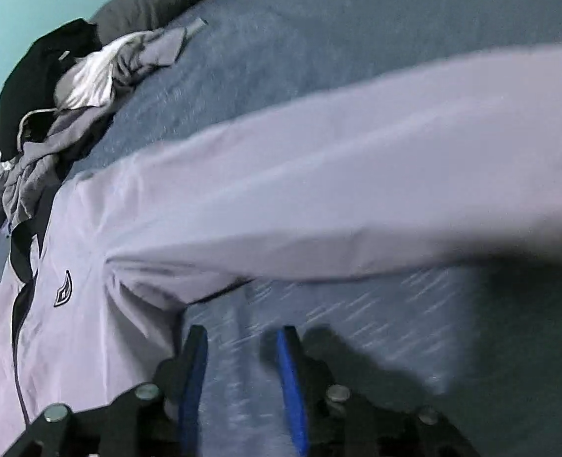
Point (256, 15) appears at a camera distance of three hundred sixty-one millimetres.
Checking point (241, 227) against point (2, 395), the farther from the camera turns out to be point (2, 395).
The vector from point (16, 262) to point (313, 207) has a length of five hundred eight millimetres.
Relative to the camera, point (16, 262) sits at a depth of three hundred fifty-seven millimetres.
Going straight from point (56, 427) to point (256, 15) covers four hundred eighty-one millimetres.
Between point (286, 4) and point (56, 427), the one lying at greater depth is point (286, 4).
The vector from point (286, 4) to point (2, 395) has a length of six hundred seventy-eight millimetres.
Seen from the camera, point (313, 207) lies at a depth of one hundred thirty-one millimetres.
